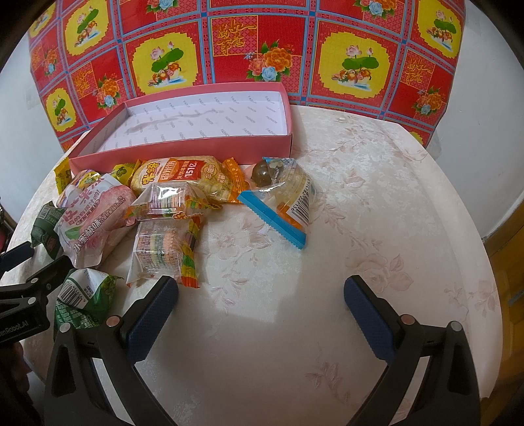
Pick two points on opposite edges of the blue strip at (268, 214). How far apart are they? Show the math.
Real span ≈ 5.1 cm
Edge pixels: (240, 192), (304, 243)
Apparent span = √((304 − 240)² + (243 − 192)²) = 82 px
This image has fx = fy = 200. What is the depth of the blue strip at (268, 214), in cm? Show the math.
Depth = focal length × real span / apparent span = 200 × 5.1 / 82 = 12.4 cm
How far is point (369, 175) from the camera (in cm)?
17.5
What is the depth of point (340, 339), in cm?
9.3
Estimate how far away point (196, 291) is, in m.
0.111
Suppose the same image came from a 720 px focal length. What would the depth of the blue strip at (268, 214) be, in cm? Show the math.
Depth = focal length × real span / apparent span = 720 × 5.1 / 82 = 44.8 cm
